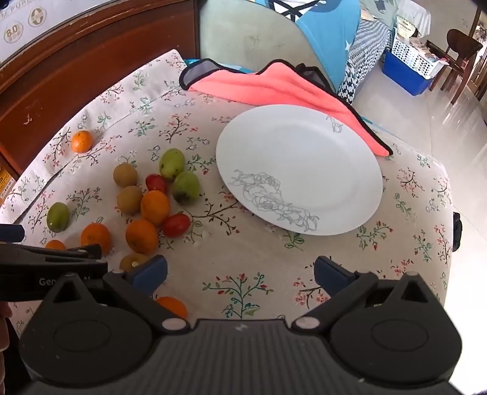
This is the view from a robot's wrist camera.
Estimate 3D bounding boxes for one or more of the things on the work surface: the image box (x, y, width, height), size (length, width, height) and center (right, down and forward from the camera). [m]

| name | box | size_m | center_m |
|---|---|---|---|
| orange fruit | [126, 219, 33, 37] | [0.030, 0.028, 0.026] | [-0.091, 0.038, 0.190] |
| green fruit | [47, 202, 23, 31] | [0.033, 0.025, 0.020] | [-0.209, 0.022, 0.194] |
| orange fruit | [140, 190, 30, 36] | [0.029, 0.027, 0.027] | [-0.083, 0.013, 0.206] |
| red tomato | [162, 213, 29, 25] | [0.027, 0.018, 0.015] | [-0.062, 0.028, 0.205] |
| brown round fruit | [117, 185, 26, 30] | [0.029, 0.024, 0.020] | [-0.116, 0.004, 0.213] |
| green fruit | [171, 171, 30, 34] | [0.030, 0.027, 0.024] | [-0.057, -0.007, 0.223] |
| green fruit | [159, 148, 27, 33] | [0.032, 0.028, 0.023] | [-0.077, -0.033, 0.238] |
| white plate | [216, 105, 167, 130] | [0.200, 0.197, 0.016] | [0.072, -0.045, 0.263] |

